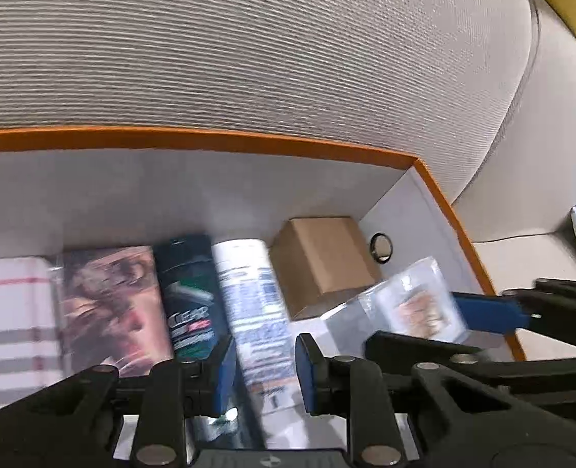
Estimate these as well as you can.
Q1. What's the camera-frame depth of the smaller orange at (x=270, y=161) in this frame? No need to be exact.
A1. not in the image

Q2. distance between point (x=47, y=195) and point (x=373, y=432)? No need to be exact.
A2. 0.16 meters

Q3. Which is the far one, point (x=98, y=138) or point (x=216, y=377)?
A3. point (x=98, y=138)

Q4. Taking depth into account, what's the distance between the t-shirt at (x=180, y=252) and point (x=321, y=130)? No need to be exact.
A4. not in this picture

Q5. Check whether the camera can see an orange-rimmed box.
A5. yes

